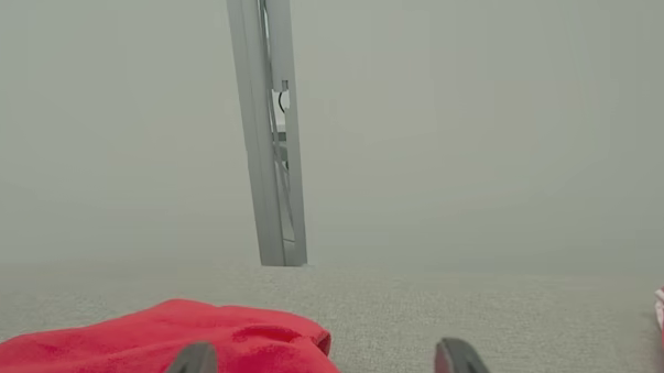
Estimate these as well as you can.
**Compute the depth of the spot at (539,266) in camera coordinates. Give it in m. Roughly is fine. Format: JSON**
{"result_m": 0.74}

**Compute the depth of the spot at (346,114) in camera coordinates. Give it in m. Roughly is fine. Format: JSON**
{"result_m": 0.75}

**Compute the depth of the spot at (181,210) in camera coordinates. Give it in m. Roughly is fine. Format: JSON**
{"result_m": 0.81}

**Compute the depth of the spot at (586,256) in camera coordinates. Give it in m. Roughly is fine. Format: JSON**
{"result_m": 0.73}

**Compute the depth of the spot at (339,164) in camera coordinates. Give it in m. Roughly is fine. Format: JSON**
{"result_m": 0.76}

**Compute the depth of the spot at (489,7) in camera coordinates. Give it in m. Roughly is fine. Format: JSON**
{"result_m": 0.68}

